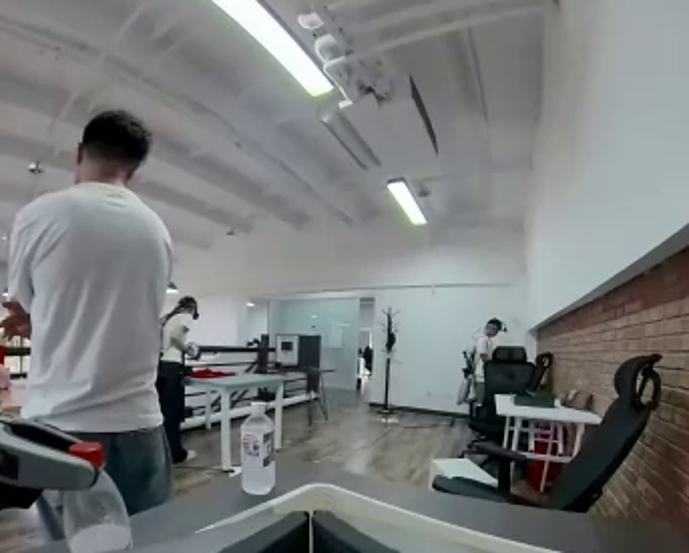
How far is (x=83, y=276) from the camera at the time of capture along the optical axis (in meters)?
0.498

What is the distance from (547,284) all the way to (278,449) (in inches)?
123.25

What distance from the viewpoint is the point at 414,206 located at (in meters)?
3.938

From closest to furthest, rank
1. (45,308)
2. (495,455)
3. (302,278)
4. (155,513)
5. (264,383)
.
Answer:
(155,513) < (45,308) < (495,455) < (264,383) < (302,278)

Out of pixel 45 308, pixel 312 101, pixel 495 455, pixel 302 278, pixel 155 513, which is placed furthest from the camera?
pixel 302 278

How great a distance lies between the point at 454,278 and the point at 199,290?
4.490 m

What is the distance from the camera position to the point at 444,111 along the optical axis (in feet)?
9.262

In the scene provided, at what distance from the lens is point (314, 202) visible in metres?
5.194

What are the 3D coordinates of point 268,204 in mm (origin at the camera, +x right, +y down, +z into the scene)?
(-1245, -1237, 5085)

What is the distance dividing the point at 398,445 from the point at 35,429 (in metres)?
3.414

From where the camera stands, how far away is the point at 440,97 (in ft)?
8.720

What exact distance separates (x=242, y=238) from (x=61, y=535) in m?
6.603

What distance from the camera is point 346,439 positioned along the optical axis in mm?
3139

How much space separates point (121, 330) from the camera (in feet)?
1.818

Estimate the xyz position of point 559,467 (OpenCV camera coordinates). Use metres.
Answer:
(1.729, 1.341, 1.790)

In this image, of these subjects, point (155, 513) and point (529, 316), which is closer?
point (155, 513)

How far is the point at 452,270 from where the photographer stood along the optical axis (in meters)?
4.926

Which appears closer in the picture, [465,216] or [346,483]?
[346,483]

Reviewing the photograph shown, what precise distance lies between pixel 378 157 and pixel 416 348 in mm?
3096

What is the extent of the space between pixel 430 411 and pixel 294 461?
4.360 metres

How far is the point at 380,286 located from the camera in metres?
5.380

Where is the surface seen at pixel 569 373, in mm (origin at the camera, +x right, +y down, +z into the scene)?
(1871, 675, 2131)
